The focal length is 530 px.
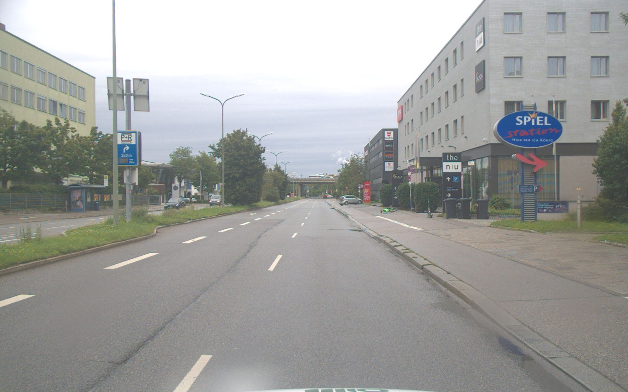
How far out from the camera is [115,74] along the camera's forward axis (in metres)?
19.3

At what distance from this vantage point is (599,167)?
22090 millimetres

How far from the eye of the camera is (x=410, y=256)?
43.0ft

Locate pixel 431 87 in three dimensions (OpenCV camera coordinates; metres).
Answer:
(12.64, -11.28, 59.31)

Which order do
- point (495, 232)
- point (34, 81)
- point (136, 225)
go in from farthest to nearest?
point (34, 81) > point (136, 225) > point (495, 232)

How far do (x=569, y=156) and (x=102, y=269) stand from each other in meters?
36.5

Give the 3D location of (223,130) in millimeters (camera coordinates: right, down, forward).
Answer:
(-8798, -5500, 48727)

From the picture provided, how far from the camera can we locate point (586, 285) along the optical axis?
817cm

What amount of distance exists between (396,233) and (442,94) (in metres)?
36.0

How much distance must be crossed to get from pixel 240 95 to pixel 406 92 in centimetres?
3377

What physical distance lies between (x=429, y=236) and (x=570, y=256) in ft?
22.1

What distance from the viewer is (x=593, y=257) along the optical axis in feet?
35.9

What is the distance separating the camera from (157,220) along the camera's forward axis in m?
25.5

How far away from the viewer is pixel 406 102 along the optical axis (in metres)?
76.1

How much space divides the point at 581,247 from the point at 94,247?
1229 cm

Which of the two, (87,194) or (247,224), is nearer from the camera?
(247,224)

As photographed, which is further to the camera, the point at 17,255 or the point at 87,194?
the point at 87,194

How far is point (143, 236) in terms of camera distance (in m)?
17.9

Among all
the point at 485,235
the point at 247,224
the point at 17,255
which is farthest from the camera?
the point at 247,224

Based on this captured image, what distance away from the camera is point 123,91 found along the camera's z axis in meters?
23.6

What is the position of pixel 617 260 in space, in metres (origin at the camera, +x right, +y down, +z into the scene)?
(5.86, 1.26, 10.37)

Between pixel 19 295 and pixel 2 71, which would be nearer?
pixel 19 295

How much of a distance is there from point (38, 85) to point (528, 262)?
2707 inches
